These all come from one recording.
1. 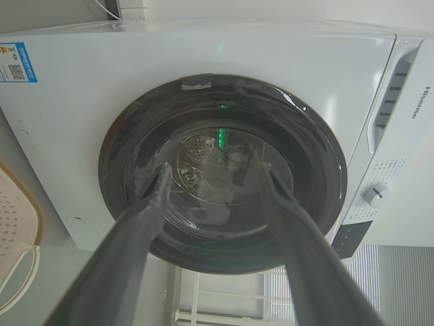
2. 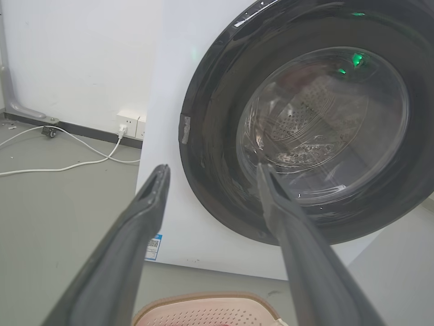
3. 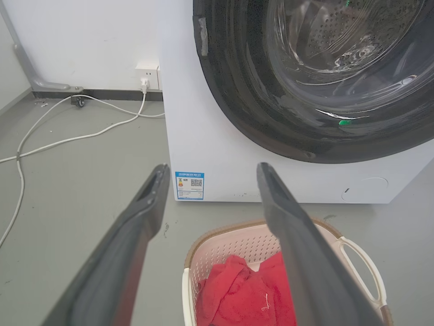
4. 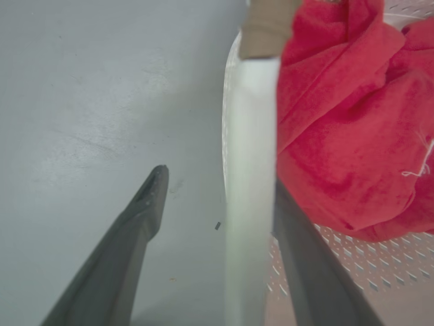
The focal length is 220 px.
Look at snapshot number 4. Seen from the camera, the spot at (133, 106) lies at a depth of 8.6 inches.
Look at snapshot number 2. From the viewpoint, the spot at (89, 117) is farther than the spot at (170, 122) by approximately 26.0 inches.
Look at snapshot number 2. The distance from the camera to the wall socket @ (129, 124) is 41.5 inches.
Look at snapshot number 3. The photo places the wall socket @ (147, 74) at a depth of 39.0 inches.
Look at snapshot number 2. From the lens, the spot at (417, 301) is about 30.1 inches away.
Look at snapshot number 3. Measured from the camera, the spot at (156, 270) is 20.4 inches away.
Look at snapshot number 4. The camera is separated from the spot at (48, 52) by 7.8 inches.
